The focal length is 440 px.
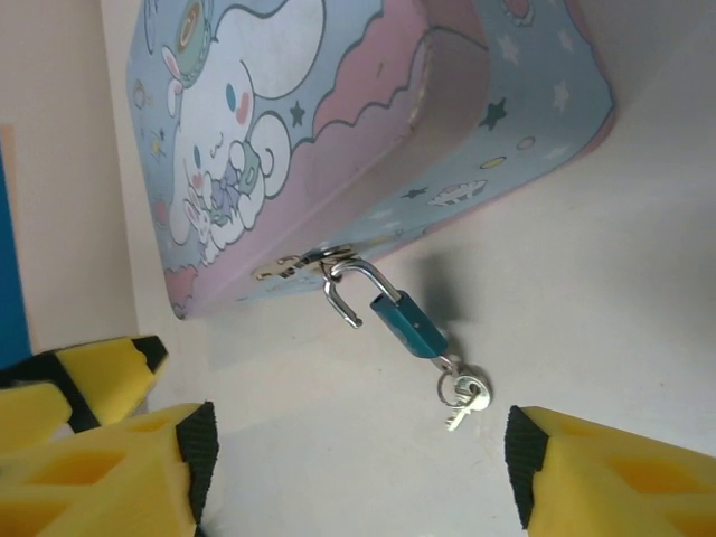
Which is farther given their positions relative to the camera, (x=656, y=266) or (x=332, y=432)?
(x=332, y=432)

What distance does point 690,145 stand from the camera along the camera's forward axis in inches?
4.04

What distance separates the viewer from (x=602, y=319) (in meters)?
0.123

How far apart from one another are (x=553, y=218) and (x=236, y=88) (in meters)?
0.099

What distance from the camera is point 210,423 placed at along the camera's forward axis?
9.3 centimetres

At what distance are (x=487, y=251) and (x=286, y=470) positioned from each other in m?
0.223

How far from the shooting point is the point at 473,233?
15.4cm

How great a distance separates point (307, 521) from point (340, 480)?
0.063 m

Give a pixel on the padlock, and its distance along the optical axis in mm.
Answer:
[408, 322], 156 mm

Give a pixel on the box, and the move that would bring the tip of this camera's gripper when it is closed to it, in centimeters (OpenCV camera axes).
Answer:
[369,124], offset (0.1, -6.0, -1.2)

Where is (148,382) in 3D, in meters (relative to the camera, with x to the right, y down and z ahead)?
(-0.122, 0.066, 0.256)

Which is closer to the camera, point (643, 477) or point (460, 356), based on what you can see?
point (643, 477)

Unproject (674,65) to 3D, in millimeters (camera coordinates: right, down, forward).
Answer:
(75, -48, 103)

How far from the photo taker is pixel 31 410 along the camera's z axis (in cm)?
15.2

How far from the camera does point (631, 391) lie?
0.119m

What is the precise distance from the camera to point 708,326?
0.340 ft

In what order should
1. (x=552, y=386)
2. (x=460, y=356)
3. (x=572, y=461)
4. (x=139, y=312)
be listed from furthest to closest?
(x=139, y=312) → (x=460, y=356) → (x=552, y=386) → (x=572, y=461)

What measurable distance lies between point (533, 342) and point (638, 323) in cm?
3.2

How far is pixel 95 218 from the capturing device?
65.4 centimetres
